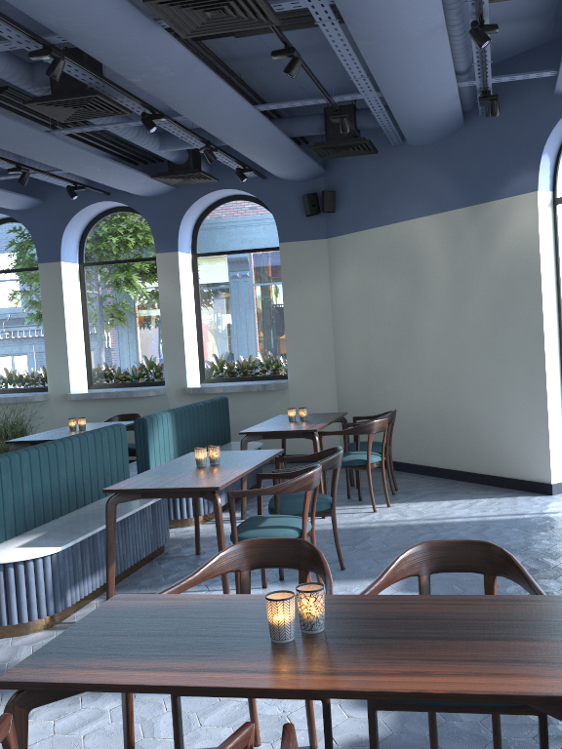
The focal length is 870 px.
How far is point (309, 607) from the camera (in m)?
2.312
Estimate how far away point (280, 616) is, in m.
2.254
